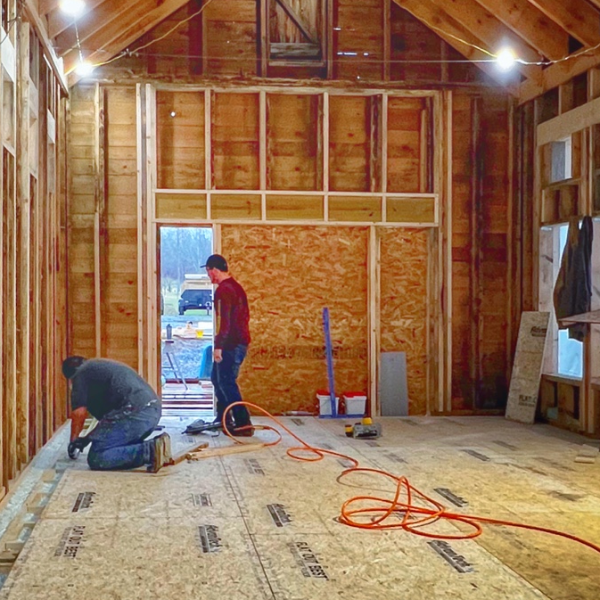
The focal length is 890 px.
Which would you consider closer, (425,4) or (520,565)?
(520,565)

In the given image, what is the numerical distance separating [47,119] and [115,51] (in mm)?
1987

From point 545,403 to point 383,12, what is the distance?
4.72 metres

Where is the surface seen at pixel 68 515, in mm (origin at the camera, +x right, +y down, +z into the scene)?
(-1337, 1241, 5256)

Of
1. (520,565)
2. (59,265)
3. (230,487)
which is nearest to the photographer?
(520,565)

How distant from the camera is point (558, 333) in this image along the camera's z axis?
372 inches

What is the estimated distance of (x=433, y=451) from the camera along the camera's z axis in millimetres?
7552

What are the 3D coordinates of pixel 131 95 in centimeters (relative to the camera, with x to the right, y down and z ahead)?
(-188, -227, 981)

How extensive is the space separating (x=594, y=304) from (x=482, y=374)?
2.21 m

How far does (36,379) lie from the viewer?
7.48 meters

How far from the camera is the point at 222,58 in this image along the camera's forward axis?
9908mm

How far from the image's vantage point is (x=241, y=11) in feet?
32.6

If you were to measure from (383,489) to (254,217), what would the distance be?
4715 mm

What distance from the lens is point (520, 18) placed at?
8674mm

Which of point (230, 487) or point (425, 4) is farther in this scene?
point (425, 4)

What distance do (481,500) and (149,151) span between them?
5767 mm

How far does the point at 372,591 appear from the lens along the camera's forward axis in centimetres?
393

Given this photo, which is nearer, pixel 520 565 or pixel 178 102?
pixel 520 565

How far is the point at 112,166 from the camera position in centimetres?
981

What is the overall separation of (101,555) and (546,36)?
6.78m

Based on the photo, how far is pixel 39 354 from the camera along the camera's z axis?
7601 mm

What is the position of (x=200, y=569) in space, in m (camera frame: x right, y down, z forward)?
(-0.46, 1.25, 4.25)

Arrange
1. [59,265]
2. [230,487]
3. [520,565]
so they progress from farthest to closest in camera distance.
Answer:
[59,265] > [230,487] > [520,565]
